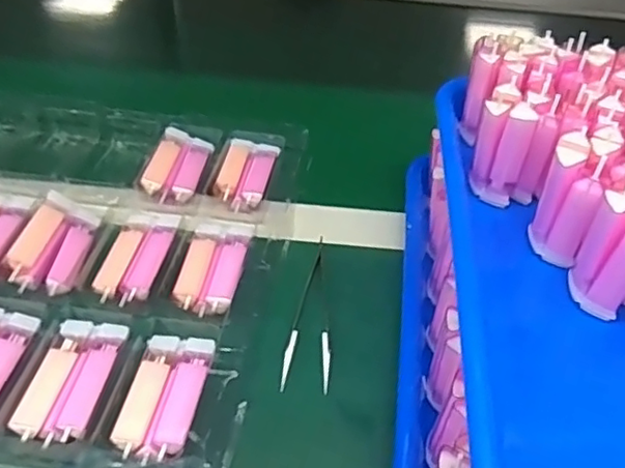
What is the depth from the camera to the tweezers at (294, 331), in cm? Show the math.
Edge pixels: (321, 243), (280, 392)
Real size across the view ~ 10.2 cm
Size in the image = sqrt((321 - 280)**2 + (392 - 243)**2) = 155 px
Focal length ~ 640 px
Distance from the camera = focal length * real size / size in the image = 640 * 10.2 / 155 = 42.1 cm
